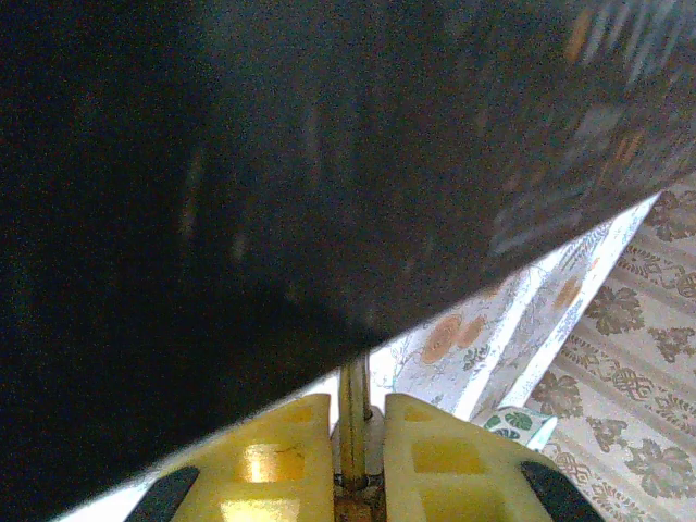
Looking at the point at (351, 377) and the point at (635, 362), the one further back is the point at (635, 362).
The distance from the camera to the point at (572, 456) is 22.2 inches.
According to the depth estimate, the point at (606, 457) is 21.3 inches from the camera.
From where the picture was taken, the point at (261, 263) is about 2.0 inches away.
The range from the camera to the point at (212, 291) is 1.9 inches.
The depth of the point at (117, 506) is 5.8 inches.
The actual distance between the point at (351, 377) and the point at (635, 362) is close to 22.9 inches.
